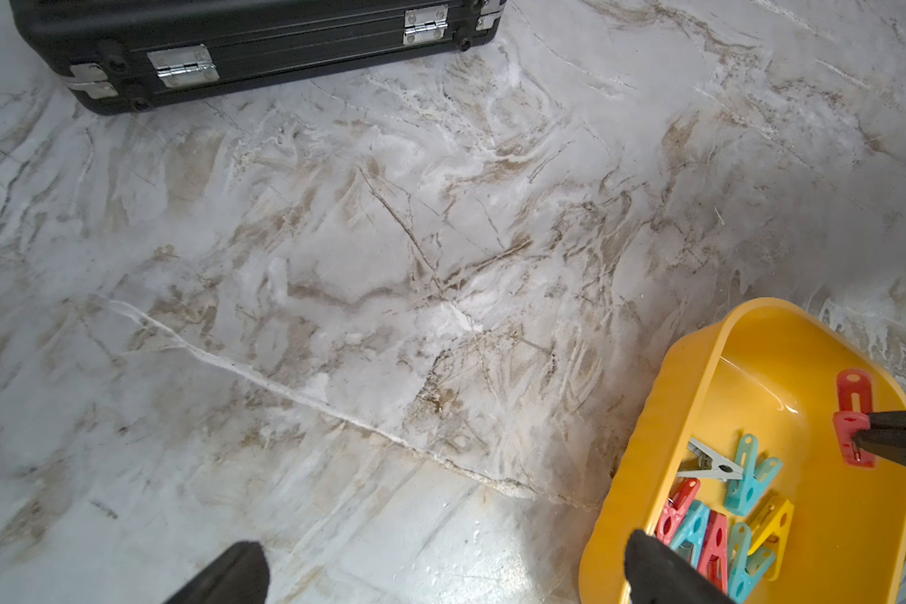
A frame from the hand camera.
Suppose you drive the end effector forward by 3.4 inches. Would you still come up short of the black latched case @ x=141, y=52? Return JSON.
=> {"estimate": true}
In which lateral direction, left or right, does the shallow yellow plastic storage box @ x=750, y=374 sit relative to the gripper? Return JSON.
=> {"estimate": "right"}
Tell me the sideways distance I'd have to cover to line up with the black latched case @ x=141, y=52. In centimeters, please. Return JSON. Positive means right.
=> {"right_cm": -17.2}
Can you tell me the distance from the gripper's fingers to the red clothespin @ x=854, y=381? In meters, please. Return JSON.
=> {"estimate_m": 0.281}
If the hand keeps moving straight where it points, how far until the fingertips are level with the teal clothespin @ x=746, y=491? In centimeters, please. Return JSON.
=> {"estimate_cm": 13.9}
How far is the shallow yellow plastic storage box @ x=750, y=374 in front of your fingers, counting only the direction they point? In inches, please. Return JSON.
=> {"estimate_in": 7.8}
